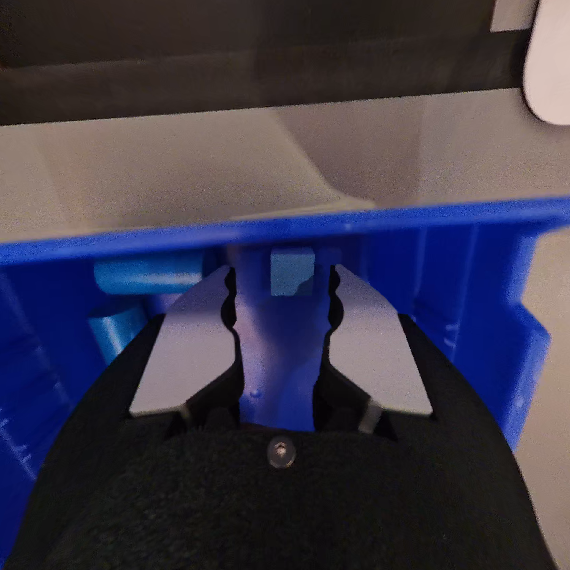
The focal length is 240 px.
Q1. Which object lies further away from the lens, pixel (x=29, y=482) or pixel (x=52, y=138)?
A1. pixel (x=52, y=138)

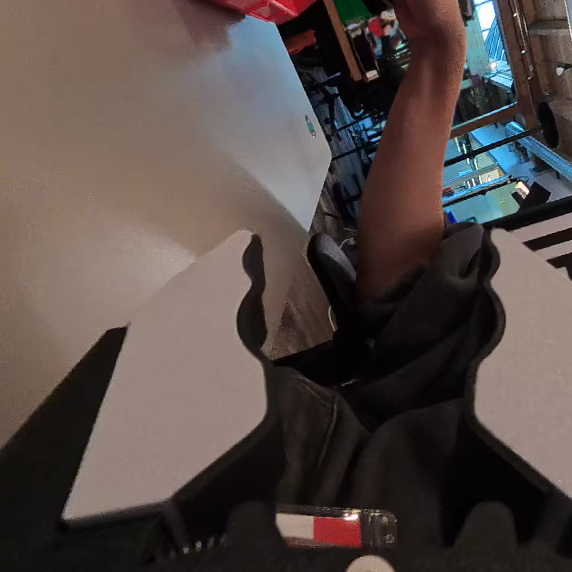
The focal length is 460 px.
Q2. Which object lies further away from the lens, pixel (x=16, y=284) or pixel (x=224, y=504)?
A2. pixel (x=16, y=284)

